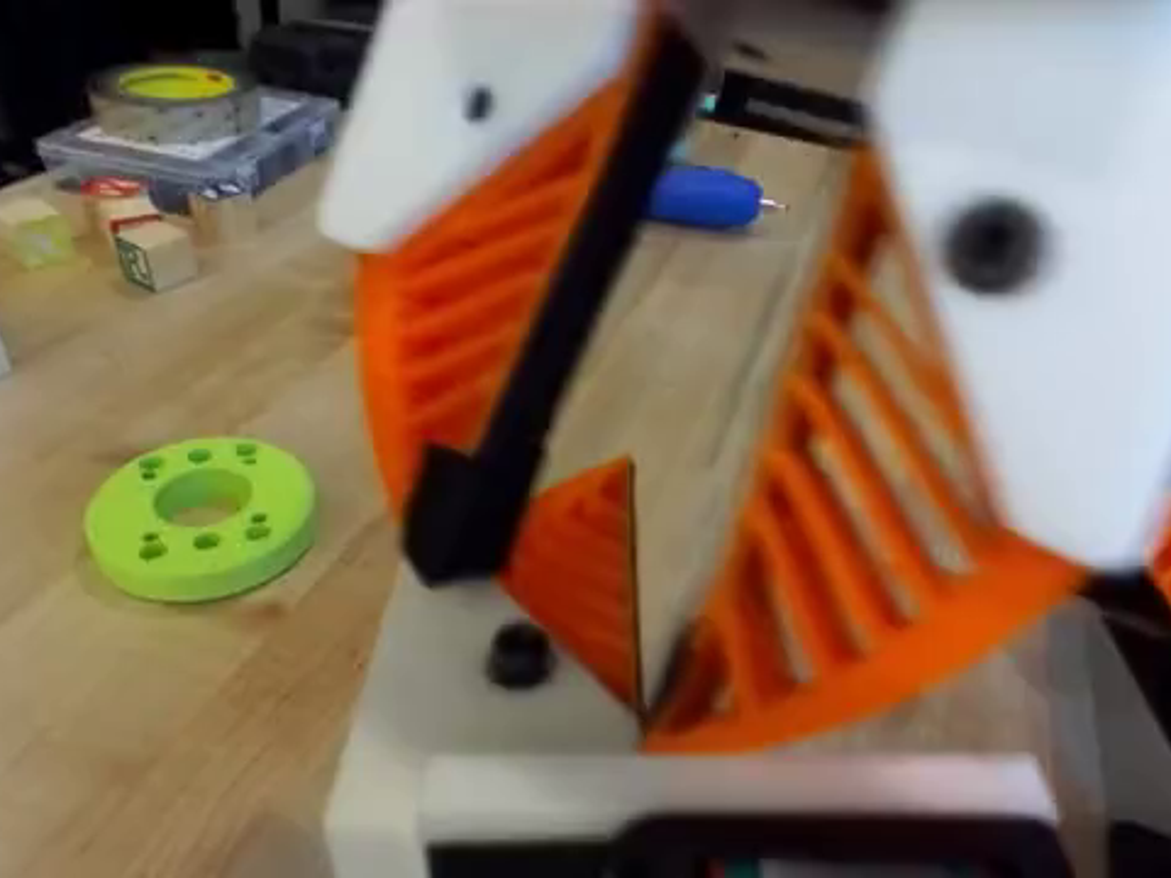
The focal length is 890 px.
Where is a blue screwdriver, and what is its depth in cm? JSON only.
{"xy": [703, 198], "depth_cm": 68.4}
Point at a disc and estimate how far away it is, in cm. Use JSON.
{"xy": [201, 515], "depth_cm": 38.6}
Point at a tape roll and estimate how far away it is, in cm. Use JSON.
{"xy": [174, 98], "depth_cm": 63.2}
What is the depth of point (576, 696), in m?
0.124
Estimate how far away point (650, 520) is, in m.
0.426
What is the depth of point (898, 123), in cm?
10.6
